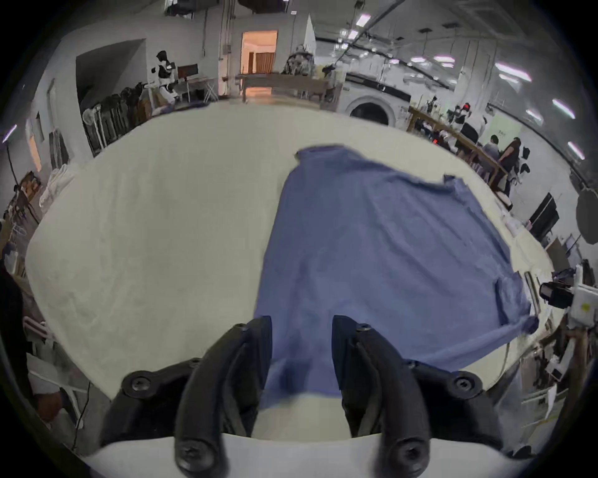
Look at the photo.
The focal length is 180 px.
Query: Compute the depth of the surface at <436, 237> in camera coordinates.
[A] 43.1 cm
[B] 105.4 cm
[C] 27.6 cm
[D] 67.4 cm
Result: C
Query: Which of the surface at <176, 207> and the surface at <192, 112> is at the front, depth-wise?
[A] the surface at <192, 112>
[B] the surface at <176, 207>
Result: B
Query: Of the surface at <407, 105> and the surface at <377, 292>, which lies nearer to the camera?
[A] the surface at <407, 105>
[B] the surface at <377, 292>
Result: B
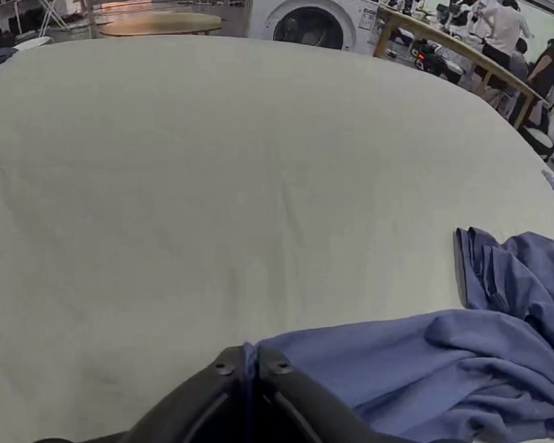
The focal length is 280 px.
Query: Compute the depth of the surface at <320, 270> in camera coordinates.
[A] 23.2 cm
[B] 240.9 cm
[C] 50.7 cm
[D] 110.5 cm
Result: A
Query: Which of the surface at <228, 101> and the surface at <190, 58> is at the front, depth-wise?
[A] the surface at <228, 101>
[B] the surface at <190, 58>
Result: A
Query: Of the surface at <220, 62> and the surface at <462, 273>, which lies nearer to the camera?
[A] the surface at <220, 62>
[B] the surface at <462, 273>
Result: B
